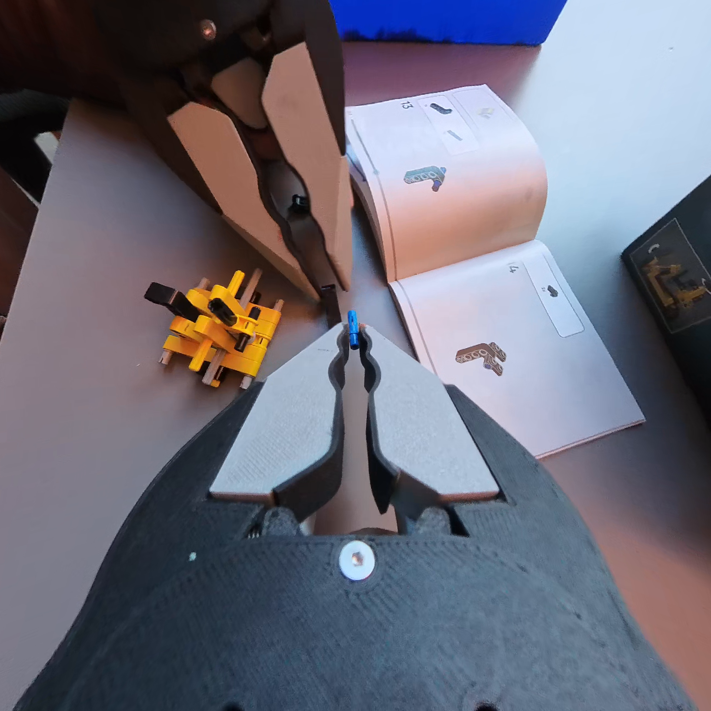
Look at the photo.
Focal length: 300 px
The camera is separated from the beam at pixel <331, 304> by 6.9 in.
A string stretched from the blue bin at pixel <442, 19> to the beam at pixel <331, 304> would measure 10.3 in.
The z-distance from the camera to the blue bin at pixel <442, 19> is 9.4 in.
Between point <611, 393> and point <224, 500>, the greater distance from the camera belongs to point <611, 393>.
